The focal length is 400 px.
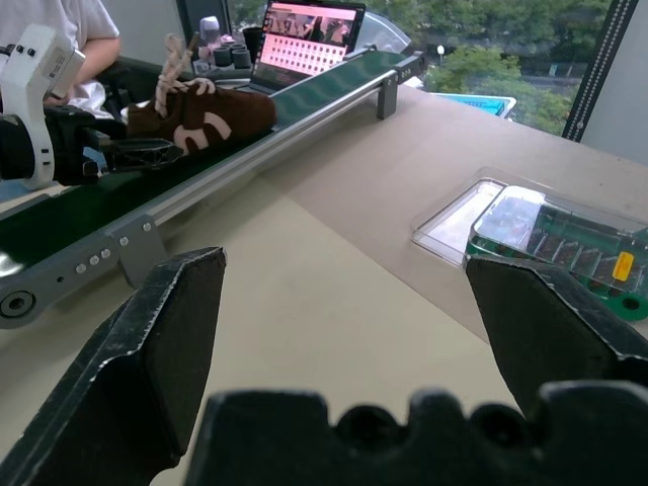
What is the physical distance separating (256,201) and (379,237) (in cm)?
14.6

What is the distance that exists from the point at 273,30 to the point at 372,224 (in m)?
0.748

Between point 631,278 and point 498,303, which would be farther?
point 631,278

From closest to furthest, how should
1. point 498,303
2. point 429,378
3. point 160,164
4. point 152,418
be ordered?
point 152,418, point 498,303, point 429,378, point 160,164

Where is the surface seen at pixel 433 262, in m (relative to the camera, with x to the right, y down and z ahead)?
(0.102, 0.018, 0.358)

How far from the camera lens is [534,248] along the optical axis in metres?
0.340

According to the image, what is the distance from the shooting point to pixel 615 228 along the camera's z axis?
1.183ft

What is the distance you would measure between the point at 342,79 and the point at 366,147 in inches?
4.45

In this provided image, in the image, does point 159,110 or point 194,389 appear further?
point 159,110

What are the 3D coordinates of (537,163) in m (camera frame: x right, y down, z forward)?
(0.276, -0.101, 0.503)

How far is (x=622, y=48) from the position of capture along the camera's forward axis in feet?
2.677

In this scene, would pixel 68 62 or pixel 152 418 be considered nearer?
pixel 152 418

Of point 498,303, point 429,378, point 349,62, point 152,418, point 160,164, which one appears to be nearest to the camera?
point 152,418

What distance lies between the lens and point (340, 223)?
41.2 centimetres

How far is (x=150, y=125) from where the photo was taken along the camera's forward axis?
1.212 ft

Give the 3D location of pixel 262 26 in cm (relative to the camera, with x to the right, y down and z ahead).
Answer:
(-14.0, -53.2, 97.5)

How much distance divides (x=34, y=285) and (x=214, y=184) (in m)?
0.172

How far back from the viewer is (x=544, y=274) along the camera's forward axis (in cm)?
7.5

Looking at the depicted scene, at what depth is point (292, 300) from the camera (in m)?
0.329

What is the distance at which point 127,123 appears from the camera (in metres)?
0.367

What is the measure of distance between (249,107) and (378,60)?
0.318 metres

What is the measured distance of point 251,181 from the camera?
1.578 feet

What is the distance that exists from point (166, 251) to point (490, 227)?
0.984 ft
